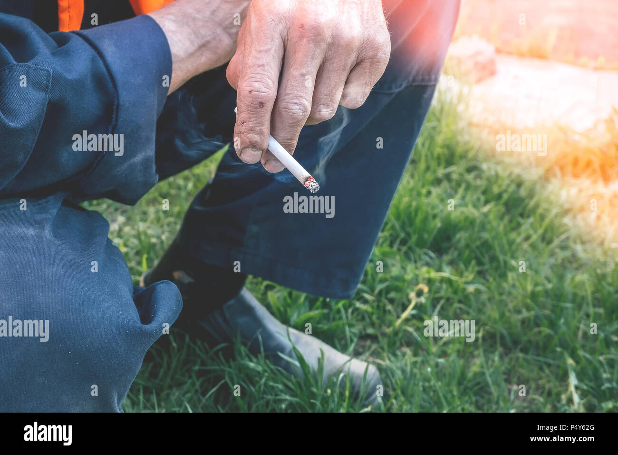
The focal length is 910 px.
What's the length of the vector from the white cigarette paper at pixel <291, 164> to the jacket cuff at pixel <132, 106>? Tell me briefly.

Straight line: 12.6cm.

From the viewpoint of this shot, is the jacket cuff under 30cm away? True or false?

False

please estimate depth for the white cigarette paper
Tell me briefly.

Its depth is about 58.1cm.

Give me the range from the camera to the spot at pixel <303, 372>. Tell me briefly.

84.1cm or so.

